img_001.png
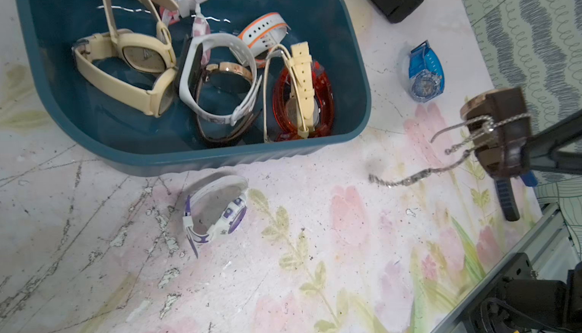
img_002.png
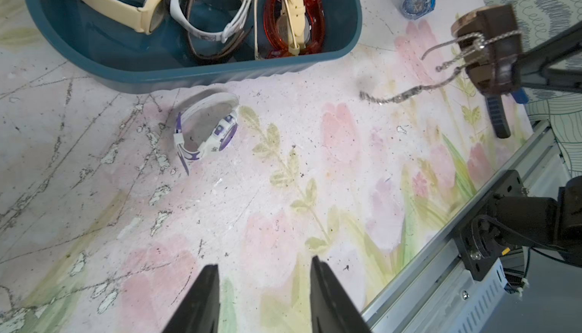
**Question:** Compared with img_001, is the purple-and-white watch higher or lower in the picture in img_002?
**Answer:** higher

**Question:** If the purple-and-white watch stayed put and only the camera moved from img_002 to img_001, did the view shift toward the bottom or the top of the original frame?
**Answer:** the top

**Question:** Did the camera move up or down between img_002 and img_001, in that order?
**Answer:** up

